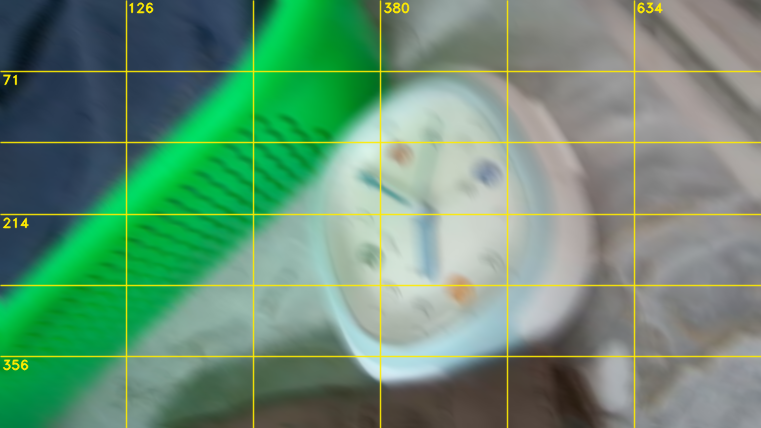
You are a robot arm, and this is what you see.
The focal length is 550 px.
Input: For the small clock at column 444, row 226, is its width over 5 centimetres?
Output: Yes.
